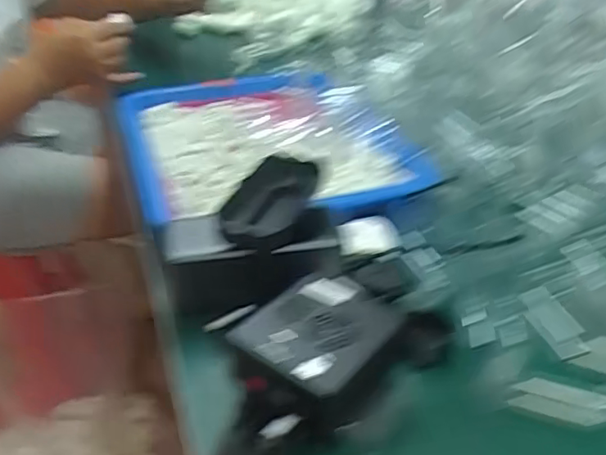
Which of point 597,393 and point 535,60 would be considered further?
point 535,60

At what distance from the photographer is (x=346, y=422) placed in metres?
0.310

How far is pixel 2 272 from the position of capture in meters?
0.902

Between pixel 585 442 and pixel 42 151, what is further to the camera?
pixel 42 151

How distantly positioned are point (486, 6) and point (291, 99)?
0.616 m

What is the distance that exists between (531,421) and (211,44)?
2.592 ft

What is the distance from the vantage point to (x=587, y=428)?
13.17 inches

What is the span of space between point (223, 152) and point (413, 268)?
0.271 meters

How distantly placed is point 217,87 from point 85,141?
347 mm

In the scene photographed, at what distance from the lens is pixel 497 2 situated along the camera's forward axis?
1.126 metres

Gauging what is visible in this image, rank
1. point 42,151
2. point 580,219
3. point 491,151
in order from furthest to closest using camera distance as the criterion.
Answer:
point 42,151
point 491,151
point 580,219

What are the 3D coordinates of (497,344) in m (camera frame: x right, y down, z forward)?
(0.130, 0.079, 0.384)

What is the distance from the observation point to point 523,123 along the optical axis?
648mm

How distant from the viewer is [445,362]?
0.361m

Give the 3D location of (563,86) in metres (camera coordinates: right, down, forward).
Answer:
(0.299, -0.162, 0.658)

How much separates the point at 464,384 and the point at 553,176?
0.284m

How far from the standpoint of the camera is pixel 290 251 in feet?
1.311

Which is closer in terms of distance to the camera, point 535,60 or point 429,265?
point 429,265

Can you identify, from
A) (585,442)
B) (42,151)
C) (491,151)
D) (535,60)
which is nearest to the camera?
(585,442)

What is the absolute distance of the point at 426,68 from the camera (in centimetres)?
76.3

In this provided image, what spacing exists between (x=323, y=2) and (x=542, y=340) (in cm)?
93.7

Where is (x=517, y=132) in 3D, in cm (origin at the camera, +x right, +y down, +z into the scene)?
(24.1, -10.7, 64.2)

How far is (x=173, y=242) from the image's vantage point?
40.3cm
